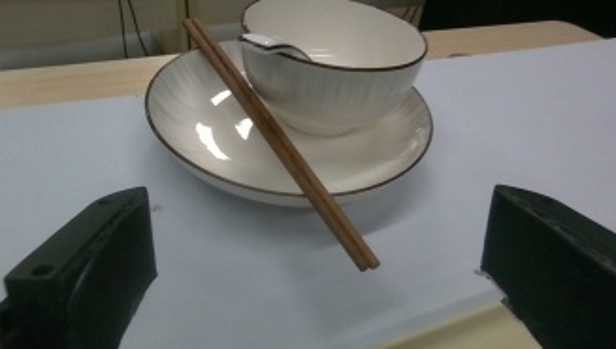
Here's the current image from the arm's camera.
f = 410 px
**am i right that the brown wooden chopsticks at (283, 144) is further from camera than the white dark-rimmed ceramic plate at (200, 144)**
no

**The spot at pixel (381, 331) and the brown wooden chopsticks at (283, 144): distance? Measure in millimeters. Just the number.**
103

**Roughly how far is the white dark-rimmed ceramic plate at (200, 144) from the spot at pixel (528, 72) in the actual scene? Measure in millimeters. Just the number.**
333

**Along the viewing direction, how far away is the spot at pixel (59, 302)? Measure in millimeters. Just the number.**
58

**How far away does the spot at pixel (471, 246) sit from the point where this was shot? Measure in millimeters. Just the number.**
233

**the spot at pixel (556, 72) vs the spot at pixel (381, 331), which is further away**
spot at pixel (556, 72)

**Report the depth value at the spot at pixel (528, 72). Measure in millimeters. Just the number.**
413

